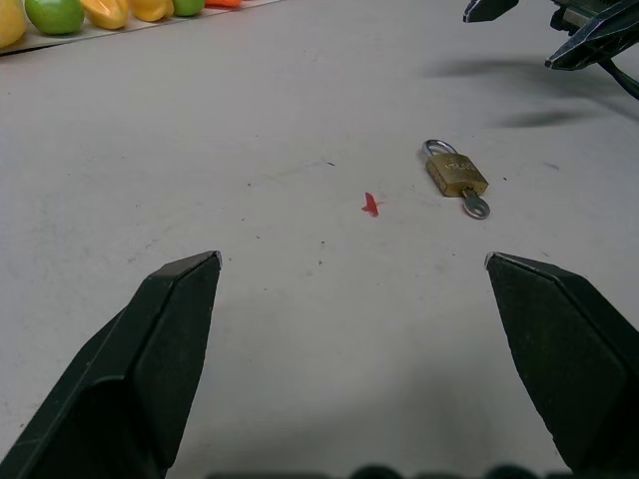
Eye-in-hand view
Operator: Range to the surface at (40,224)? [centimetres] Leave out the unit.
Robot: 15.1
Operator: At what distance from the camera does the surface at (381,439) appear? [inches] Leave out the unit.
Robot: 4.2
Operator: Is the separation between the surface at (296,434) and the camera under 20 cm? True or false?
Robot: True.
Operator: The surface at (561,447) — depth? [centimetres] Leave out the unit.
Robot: 7.1
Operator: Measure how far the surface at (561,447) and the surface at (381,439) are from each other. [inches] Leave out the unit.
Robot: 1.8
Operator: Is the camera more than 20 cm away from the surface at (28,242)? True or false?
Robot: False.
